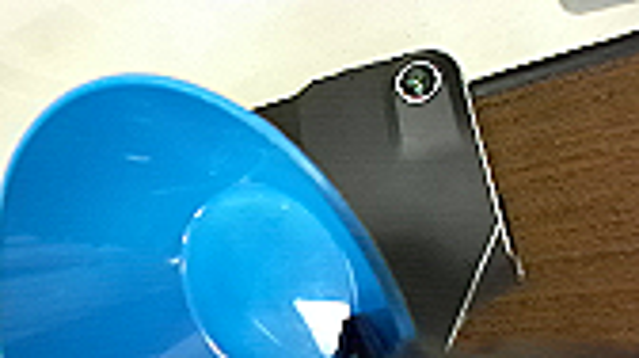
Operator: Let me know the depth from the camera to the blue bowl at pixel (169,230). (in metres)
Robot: 0.184
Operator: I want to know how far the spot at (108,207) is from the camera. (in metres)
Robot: 0.167
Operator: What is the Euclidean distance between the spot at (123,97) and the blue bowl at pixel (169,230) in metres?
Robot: 0.080
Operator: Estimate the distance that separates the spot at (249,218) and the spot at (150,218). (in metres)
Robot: 0.052
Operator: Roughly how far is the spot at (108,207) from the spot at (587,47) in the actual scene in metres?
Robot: 0.785
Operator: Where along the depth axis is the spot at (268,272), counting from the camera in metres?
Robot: 0.171
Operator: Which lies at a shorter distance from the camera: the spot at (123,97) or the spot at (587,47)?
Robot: spot at (123,97)
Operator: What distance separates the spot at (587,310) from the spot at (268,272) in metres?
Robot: 0.648
